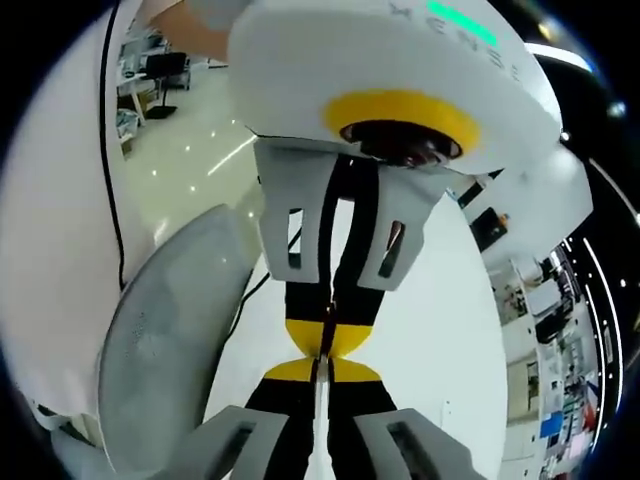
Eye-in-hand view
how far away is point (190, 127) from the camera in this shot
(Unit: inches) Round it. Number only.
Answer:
76
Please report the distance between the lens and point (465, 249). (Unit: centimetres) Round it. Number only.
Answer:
100
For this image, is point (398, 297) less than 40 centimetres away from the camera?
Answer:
no
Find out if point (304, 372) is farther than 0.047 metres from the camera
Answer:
yes
